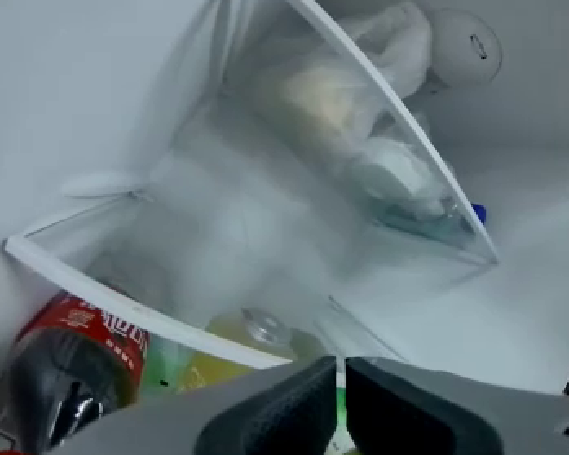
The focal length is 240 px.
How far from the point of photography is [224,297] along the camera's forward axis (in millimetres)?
437

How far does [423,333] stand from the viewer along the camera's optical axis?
0.956ft

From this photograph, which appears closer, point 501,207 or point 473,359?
point 473,359

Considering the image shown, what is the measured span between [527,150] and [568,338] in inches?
11.45

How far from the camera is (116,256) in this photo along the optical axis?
372mm

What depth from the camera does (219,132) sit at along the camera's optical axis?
0.389 metres

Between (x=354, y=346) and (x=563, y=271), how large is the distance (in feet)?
1.081

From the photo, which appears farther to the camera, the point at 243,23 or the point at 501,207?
the point at 501,207

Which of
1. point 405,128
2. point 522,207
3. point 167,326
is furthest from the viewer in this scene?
point 522,207

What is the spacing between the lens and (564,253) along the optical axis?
0.172 meters

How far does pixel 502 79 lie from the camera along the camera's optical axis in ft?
0.709

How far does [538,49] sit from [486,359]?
1.230 ft

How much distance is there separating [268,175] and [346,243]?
21.0cm

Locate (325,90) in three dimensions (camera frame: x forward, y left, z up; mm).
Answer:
(250, -39, 150)

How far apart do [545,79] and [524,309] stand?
0.946ft

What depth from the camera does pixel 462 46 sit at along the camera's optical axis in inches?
8.75

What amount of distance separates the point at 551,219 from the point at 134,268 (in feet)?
2.007

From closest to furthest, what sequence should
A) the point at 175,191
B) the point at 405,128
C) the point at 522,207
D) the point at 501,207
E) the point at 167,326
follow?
the point at 167,326
the point at 405,128
the point at 522,207
the point at 501,207
the point at 175,191

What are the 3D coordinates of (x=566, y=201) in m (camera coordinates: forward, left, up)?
(0.190, -0.357, 0.042)

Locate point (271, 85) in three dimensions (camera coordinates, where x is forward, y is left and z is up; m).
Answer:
(0.289, 0.022, 0.174)

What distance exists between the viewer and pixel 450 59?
9.76 inches

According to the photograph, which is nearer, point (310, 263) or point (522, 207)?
point (522, 207)

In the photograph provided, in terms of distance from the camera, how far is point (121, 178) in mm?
247
